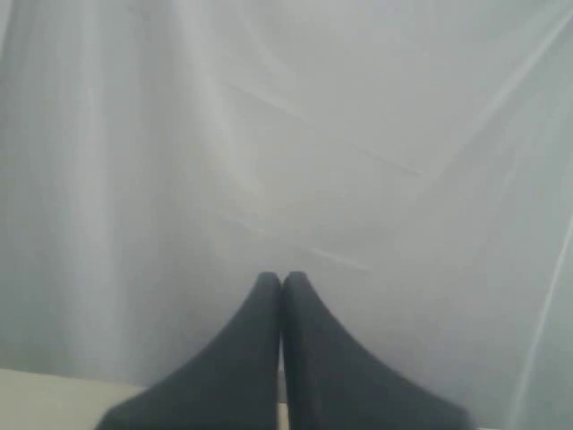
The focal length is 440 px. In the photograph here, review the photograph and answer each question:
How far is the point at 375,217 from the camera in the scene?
828mm

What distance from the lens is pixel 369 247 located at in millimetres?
826

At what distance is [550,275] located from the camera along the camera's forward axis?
0.953m

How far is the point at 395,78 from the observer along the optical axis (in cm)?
83.0

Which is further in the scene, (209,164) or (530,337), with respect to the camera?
(530,337)

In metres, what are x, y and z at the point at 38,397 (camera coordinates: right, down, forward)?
(-0.289, 0.236, 0.520)

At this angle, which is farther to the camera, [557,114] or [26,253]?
[557,114]

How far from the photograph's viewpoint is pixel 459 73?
866 mm

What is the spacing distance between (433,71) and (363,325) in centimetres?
50.3

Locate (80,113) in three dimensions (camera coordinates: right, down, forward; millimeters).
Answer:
(-307, -123, 667)

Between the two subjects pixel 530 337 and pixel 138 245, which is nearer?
pixel 138 245

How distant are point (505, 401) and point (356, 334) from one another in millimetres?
382

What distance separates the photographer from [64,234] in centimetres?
66.7

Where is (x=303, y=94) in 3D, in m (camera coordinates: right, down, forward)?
(0.032, -0.179, 0.782)

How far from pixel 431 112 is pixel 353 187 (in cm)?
22.0

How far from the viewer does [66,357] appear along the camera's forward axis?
678mm

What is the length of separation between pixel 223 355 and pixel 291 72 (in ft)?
2.423

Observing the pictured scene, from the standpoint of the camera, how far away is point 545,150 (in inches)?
36.40

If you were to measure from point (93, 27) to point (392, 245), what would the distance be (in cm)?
62.8

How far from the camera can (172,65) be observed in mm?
705

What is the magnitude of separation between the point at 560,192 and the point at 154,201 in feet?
2.704
